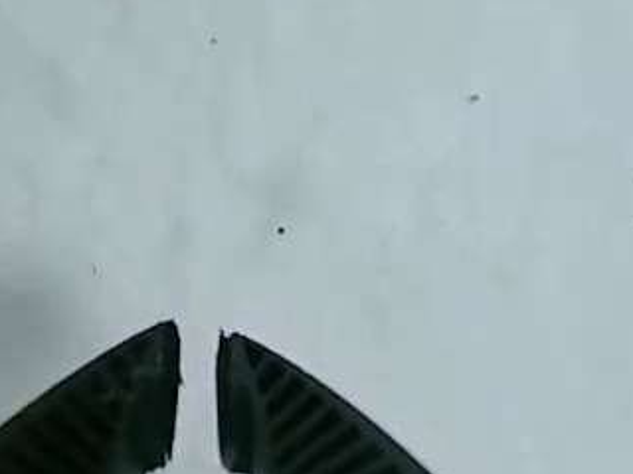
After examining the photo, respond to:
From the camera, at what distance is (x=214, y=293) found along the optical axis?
0.542 feet

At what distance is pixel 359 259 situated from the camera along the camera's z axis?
0.180 meters

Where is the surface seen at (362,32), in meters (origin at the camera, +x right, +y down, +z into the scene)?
(0.010, -0.043, 0.191)

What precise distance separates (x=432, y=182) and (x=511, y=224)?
2.1cm

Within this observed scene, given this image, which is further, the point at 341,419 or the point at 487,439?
the point at 487,439

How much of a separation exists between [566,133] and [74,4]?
0.114 m

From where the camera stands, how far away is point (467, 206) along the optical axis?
0.195 m

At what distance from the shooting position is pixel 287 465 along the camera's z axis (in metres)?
0.108

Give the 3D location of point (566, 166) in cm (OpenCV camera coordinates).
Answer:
(5.7, -1.6, 20.9)

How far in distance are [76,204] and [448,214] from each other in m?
0.079

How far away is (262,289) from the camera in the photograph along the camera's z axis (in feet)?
0.556

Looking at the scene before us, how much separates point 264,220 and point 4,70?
0.180ft

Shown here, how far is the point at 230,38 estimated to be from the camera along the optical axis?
0.177 m

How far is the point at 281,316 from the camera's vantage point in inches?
6.70

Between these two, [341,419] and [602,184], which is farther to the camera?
[602,184]

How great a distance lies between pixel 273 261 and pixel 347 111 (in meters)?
0.037

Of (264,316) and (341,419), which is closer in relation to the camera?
(341,419)

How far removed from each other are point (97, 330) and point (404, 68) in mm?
87

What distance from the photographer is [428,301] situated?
0.185 metres

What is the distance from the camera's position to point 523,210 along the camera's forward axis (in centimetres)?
20.1

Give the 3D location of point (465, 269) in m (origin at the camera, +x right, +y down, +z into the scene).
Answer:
(0.031, 0.007, 0.191)
